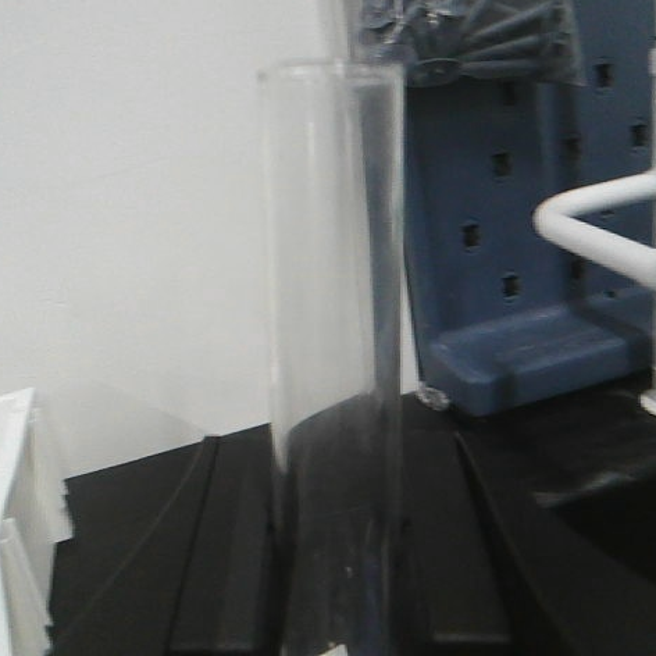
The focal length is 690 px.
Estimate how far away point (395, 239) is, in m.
0.10
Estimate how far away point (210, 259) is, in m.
0.58
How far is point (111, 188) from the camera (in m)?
0.55
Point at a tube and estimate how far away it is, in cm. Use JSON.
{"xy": [334, 114], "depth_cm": 9.3}
